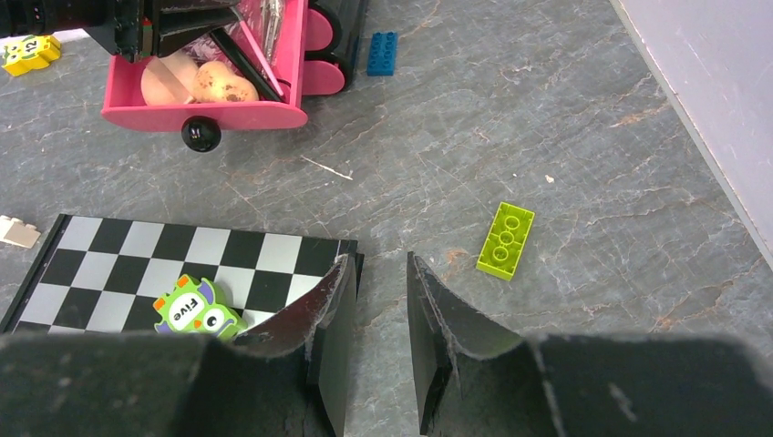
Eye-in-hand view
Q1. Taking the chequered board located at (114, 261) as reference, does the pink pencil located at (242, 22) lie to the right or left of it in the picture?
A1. Right

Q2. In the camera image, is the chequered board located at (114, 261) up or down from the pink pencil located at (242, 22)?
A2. Down

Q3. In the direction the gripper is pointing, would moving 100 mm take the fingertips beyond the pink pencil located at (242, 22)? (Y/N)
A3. N

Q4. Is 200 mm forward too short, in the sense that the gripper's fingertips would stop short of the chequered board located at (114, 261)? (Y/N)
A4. N

